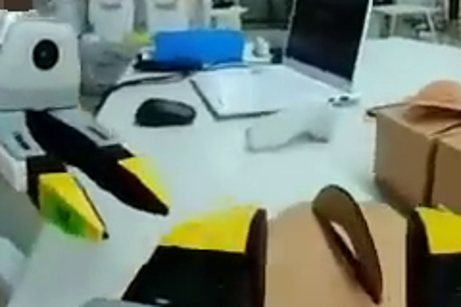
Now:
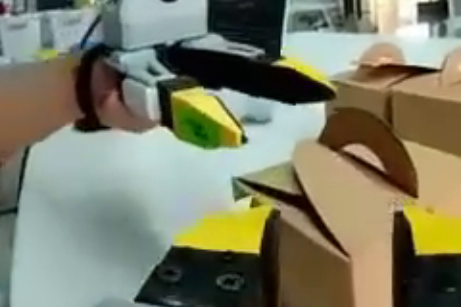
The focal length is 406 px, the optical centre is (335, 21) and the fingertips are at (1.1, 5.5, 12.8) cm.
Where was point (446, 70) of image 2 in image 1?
out of view
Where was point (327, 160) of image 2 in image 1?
[308, 240]
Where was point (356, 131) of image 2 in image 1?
[339, 213]
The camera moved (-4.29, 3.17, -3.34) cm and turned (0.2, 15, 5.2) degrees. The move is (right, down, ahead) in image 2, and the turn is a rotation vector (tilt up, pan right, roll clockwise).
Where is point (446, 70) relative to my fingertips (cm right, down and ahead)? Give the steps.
Match in image 1: out of view, so can't triangulate
Depth by eye ≈ 34.4 cm
Right of the camera ≈ 9.7 cm
Down from the camera ≈ 4.2 cm
Offset = (right, down, depth) - fingertips = (9.7, 4.2, 34.4) - (1.1, 5.5, 12.8) = (8.6, -1.3, 21.6) cm
Would the fingertips close on that exact spot? no
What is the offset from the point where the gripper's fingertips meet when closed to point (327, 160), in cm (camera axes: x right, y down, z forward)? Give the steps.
Match in image 1: (308, 240)
Lens distortion: noticeable, but triangulation still works here
Corrected for the turn = (308, 240) rotated by (-0.2, -15, -5.2) degrees = (218, 259)
Shift in x = 218 - 327 = -109 px
Pixels from centre = 218 - 335 = -117 px
Depth = (focal length · move right - pixels from centre · move ahead) / shift = (406 · (-4.29) - (-117) · (-3.34)) / (-109) = (-1741.74 - 390.78) / (-109) = -2132.52 / (-109) = 19.6 cm
Right of the camera ≈ -0.4 cm
Down from the camera ≈ 7.0 cm
Offset = (right, down, depth) - fingertips = (-0.4, 7.0, 19.6) - (1.1, 5.5, 12.8) = (-1.5, 1.5, 6.8) cm
Would the fingertips close on that exact spot? no
